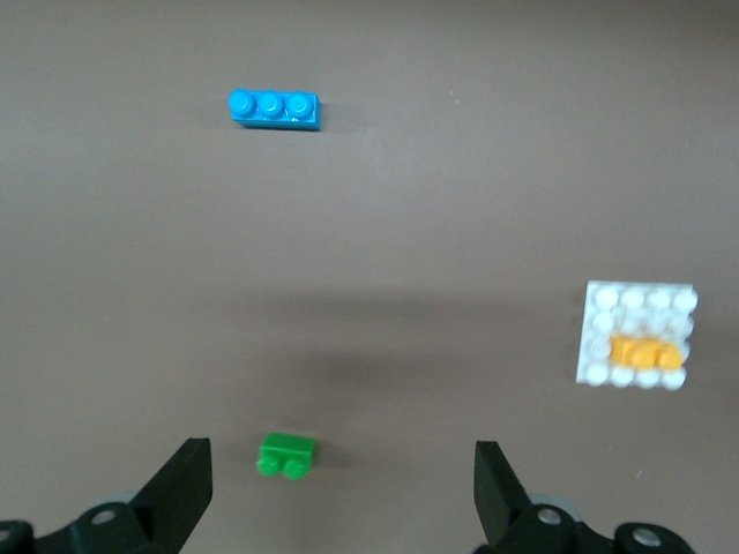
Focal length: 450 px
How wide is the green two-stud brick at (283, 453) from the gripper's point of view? Roughly 0.064 meters.
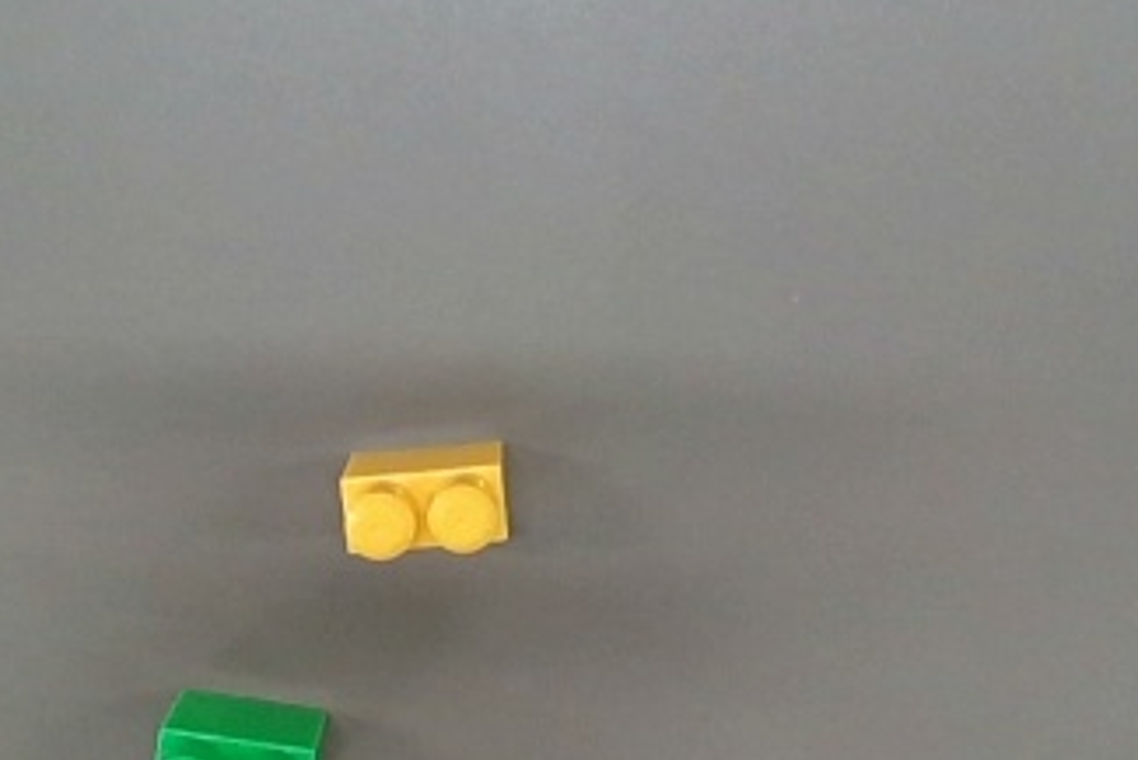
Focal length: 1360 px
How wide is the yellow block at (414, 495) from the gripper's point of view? Roughly 0.038 meters.
